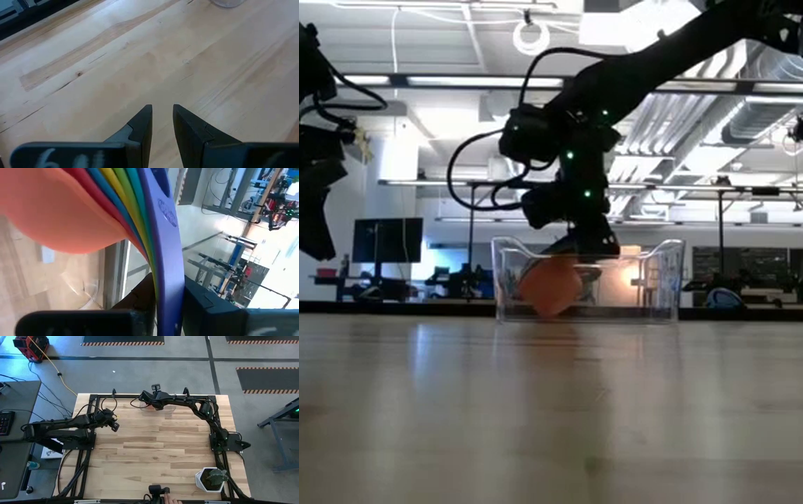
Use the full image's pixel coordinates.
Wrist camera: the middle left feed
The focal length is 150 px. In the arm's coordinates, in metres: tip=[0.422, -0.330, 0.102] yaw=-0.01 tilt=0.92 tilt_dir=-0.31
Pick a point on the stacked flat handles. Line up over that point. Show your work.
Stacked flat handles: pixel (164, 284)
Going straight down, the gripper lands at: (87, 235)
Gap right in the picture ≈ -0.028 m (as if seen from straight overhead; perspective puts the point's pixel right of the landing spot)
Gap up in the picture ≈ 0.027 m (as if seen from straight overhead; perspective puts the point's pixel below the landing spot)
Picture right, in the arm's axes = (cos(yaw), sin(yaw)) = (cos(-0.01), sin(-0.01)) = (1.000, -0.010)
Picture up, in the arm's axes = (-sin(yaw), cos(yaw)) = (0.010, 1.000)
Move = gap right × picture right + gap up × picture up = -0.028 × (1.000, -0.010) + 0.027 × (0.010, 1.000) = (-0.028, 0.027) m
New position = tip + move = (0.422, -0.330) + (-0.028, 0.027) = (0.394, -0.303) m
Distance to move = √((-0.028)² + 0.027²) = 0.039 m
Lined up before the move (within 0.02 m)? 0.039 ≥ 0.02, so no
